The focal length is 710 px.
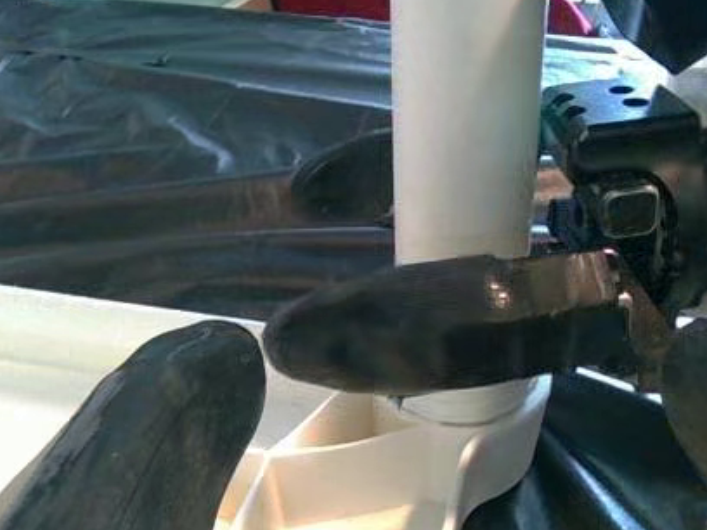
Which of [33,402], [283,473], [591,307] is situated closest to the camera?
[591,307]

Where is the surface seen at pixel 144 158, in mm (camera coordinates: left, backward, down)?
(106, -372, -54)

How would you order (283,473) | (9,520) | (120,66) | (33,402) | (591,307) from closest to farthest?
(9,520)
(591,307)
(283,473)
(33,402)
(120,66)

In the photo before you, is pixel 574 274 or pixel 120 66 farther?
pixel 120 66

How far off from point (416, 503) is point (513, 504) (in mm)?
32

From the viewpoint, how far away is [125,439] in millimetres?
70

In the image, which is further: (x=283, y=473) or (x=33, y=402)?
(x=33, y=402)

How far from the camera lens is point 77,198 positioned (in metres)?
0.34

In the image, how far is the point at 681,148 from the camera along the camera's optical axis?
144 mm

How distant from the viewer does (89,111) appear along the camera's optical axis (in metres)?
0.43

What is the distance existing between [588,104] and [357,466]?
106 millimetres

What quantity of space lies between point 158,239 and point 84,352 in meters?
0.09

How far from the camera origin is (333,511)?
0.19 metres

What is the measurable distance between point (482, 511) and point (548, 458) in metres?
0.03

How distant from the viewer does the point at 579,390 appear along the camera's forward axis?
0.23m

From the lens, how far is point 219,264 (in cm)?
29.5

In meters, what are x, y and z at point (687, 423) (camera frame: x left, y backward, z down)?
(-0.045, -0.091, 0.021)

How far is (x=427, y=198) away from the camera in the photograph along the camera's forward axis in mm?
156

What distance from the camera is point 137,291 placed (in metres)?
0.28

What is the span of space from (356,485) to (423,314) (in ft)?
0.24

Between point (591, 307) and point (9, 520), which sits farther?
point (591, 307)

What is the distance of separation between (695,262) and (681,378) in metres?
0.06

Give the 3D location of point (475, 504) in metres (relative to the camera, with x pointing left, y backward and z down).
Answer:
(-0.035, -0.194, 0.068)
